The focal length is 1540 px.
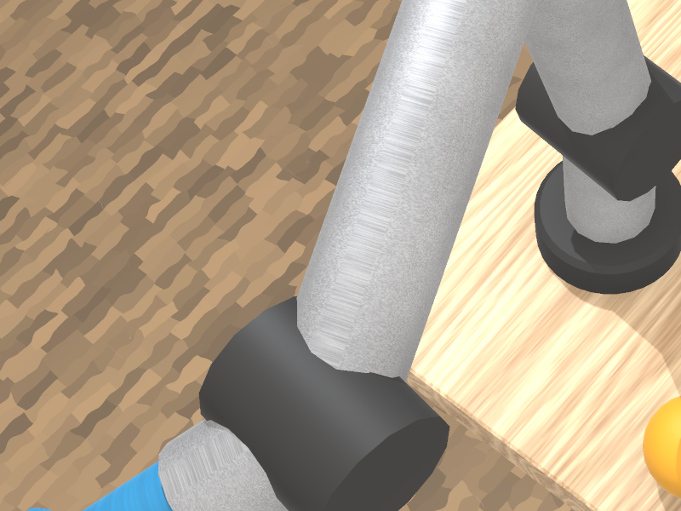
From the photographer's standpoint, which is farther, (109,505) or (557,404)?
(557,404)

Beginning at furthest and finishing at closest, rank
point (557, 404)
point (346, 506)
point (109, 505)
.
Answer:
1. point (557, 404)
2. point (109, 505)
3. point (346, 506)

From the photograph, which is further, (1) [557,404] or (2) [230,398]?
(1) [557,404]

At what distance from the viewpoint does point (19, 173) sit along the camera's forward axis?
2163mm

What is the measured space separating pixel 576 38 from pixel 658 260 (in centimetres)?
25.1

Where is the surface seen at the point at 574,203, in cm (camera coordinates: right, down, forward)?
(14.7, -3.2, 96.7)

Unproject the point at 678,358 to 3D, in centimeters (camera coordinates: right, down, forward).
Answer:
(21.5, 6.6, 97.6)

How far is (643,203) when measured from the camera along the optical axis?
958 mm

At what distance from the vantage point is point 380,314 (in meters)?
0.643

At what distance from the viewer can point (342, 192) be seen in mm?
659

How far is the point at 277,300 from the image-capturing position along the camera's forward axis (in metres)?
1.997

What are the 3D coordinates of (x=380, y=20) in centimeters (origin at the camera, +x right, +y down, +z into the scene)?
(5.7, -33.5, 219.8)

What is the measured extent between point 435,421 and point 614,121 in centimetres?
28.4

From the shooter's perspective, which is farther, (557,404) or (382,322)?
(557,404)

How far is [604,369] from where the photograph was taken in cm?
98.1

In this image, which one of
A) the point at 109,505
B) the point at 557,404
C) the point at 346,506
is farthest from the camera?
the point at 557,404

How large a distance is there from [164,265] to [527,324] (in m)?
1.105

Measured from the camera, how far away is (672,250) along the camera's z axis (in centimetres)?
98.7

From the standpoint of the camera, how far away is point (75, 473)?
6.294 feet

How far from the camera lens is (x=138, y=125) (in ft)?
7.127

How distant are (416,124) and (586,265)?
1.187 ft

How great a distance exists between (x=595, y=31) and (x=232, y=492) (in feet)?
0.982

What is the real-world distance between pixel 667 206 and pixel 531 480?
88.1cm
